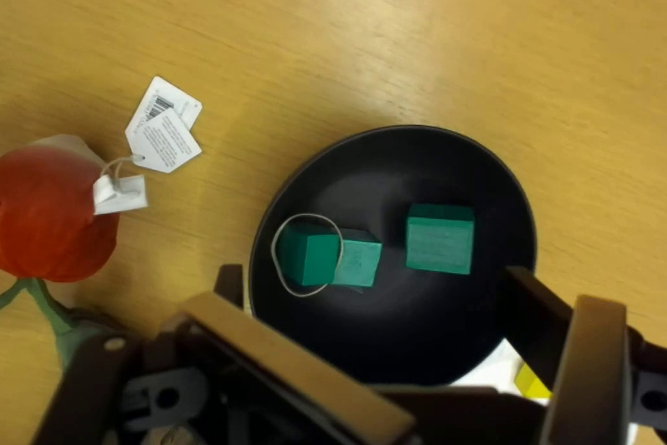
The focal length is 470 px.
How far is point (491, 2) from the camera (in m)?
0.295
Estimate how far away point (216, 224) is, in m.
0.315
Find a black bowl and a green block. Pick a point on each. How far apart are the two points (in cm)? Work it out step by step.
Black bowl: pixel (406, 333), depth ≈ 33.1 cm
Green block: pixel (438, 223), depth ≈ 29.6 cm
Difference in the image plane ≈ 7.8 cm
Depth difference = 33.1 − 29.6 = 3.5 cm
Straight-line distance = √(difference in the image plane² + depth difference²) = √(7.8² + 3.5²) = 8.5 cm
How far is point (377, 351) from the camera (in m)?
0.328
